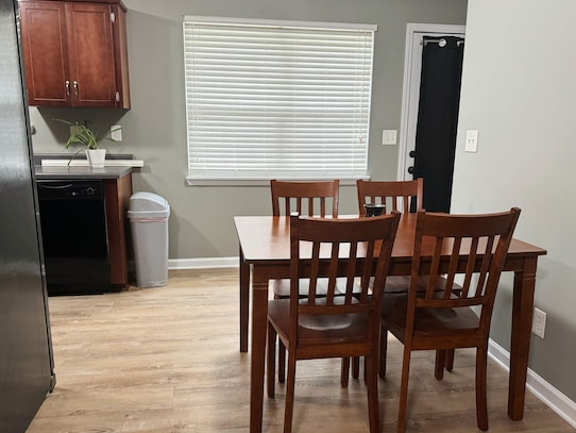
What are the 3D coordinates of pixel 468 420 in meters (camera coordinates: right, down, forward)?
(0.80, 0.91, 2.04)

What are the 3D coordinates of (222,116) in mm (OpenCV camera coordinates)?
(-572, -872, 4081)

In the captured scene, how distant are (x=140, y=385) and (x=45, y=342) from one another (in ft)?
1.64

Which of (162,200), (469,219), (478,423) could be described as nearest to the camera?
(469,219)

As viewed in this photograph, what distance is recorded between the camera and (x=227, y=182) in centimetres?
416

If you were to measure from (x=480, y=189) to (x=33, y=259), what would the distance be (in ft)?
7.88

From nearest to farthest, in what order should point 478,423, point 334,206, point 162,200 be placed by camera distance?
point 478,423 < point 334,206 < point 162,200

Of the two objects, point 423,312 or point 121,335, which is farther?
point 121,335

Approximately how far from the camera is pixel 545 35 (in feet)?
7.26

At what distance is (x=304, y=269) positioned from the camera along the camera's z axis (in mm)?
1772

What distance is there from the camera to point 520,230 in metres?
2.40

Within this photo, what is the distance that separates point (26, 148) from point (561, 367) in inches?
102

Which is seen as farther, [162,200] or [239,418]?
[162,200]

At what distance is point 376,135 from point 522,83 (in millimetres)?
1991

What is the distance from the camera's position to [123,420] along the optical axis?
2017 mm

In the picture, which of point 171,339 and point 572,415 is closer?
point 572,415

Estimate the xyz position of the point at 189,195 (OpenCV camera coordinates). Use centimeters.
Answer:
(-88, -19, 415)

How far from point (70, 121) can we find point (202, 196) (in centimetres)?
124

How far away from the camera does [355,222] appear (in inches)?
63.2

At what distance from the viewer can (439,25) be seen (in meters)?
4.19

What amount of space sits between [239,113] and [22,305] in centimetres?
261

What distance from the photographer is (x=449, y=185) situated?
4441 millimetres

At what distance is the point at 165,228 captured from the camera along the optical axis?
3722 millimetres
